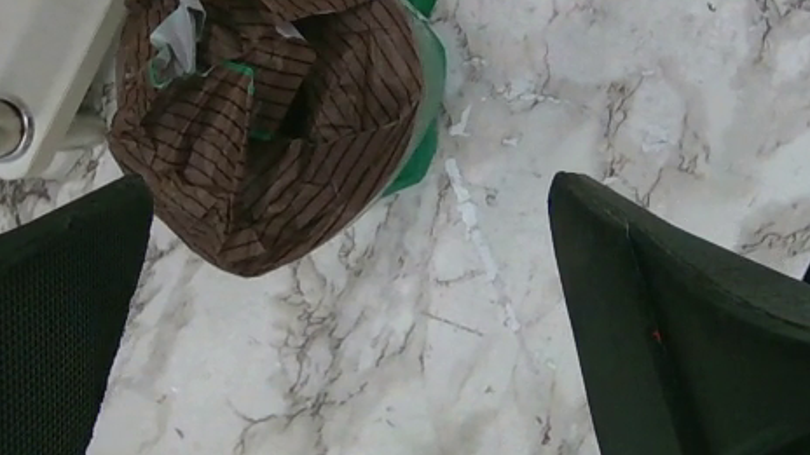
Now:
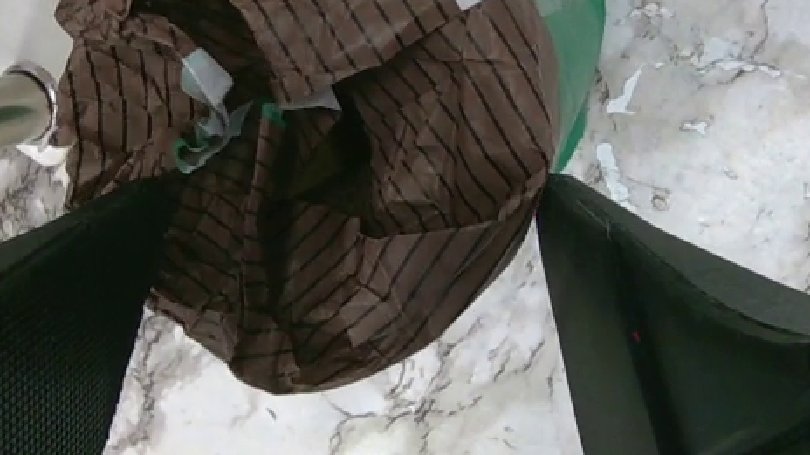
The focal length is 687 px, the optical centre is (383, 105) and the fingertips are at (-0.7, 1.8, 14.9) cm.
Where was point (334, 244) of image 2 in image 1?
[279, 162]
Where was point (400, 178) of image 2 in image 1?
[328, 108]
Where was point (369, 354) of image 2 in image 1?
[310, 232]
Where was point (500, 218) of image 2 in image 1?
[397, 123]
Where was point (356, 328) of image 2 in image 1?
[303, 213]
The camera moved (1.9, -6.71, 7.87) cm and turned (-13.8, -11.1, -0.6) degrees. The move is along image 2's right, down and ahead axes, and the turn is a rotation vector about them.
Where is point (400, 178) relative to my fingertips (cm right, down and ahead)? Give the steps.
Match in image 1: (328, 108)
Lens distortion: small
Without the rotation = (328, 108) rotated by (13.8, 11.1, 0.6) degrees = (463, -61)
Disparity in y = -61 - 178 = -239 px
Pixels from centre = -61 - 105 = -166 px
Depth = (focal length × move down - pixels from centre × move ahead) / disparity = (687 × (-6.71) - (-166) × 7.87) / (-239) = (-4609.77 - (-1306.42)) / (-239) = -3303.35 / (-239) = 13.8 cm
Right of the camera = (x - centre x) × depth / focal length = (400 - 383) × 13.8 / 687 = 0.3 cm
Down from the camera = (y - centre y) × depth / focal length = (178 - 105) × 13.8 / 687 = 1.5 cm
From the fingertips = (right, down, depth) - fingertips = (0.3, 1.5, 13.8) - (-0.7, 1.8, 14.9) = (1.0, -0.3, -1.1) cm
Would closing now pinch that exact spot? maybe
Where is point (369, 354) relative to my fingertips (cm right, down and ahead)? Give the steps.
Match in image 1: (310, 232)
Lens distortion: small
Without the rotation = (310, 232) rotated by (13.8, 11.1, 0.6) degrees = (444, 64)
Disparity in y = 64 - 354 = -290 px
Pixels from centre = 64 - 105 = -41 px
Depth = (focal length × move down - pixels from centre × move ahead) / disparity = (687 × (-6.71) - (-41) × 7.87) / (-290) = (-4609.77 - (-322.67)) / (-290) = -4287.1 / (-290) = 14.8 cm
Right of the camera = (x - centre x) × depth / focal length = (369 - 383) × 14.8 / 687 = -0.3 cm
Down from the camera = (y - centre y) × depth / focal length = (354 - 105) × 14.8 / 687 = 5.4 cm
From the fingertips = (right, down, depth) - fingertips = (-0.3, 5.4, 14.8) - (-0.7, 1.8, 14.9) = (0.4, 3.6, -0.1) cm
Would closing now pinch that exact spot? no
